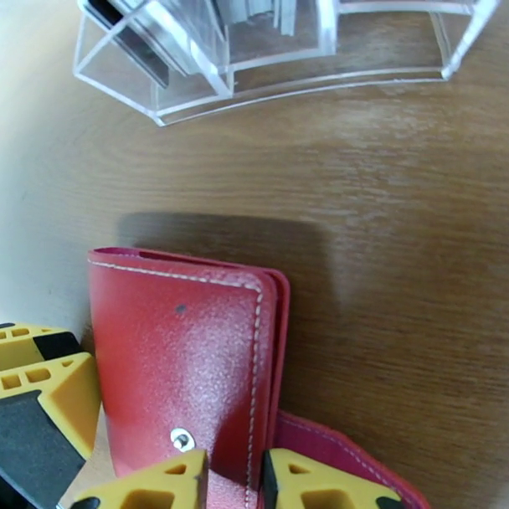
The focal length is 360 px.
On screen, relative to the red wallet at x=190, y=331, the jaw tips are lower.
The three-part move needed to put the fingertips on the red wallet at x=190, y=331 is 2 centimeters to the left, 3 centimeters up and 2 centimeters forward.
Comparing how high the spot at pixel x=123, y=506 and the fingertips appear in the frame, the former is lower.
